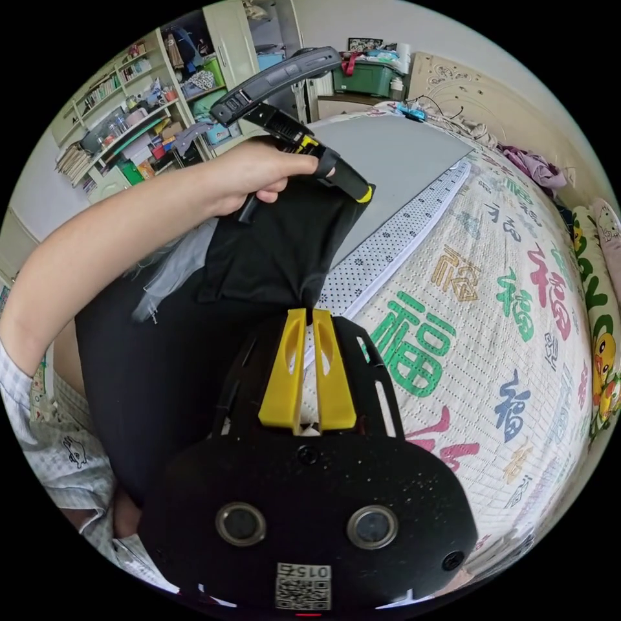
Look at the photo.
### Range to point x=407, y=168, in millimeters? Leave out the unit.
420

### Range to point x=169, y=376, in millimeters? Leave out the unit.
265

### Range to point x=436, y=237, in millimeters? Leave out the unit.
321

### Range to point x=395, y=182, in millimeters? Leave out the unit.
391

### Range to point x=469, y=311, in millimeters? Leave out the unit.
255

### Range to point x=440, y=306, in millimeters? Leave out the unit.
268

